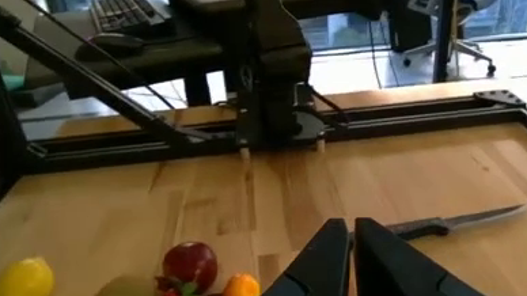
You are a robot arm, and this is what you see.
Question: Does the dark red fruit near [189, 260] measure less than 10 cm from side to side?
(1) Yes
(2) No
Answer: 1

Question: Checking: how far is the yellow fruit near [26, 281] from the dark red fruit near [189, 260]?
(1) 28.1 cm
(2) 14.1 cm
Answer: 2

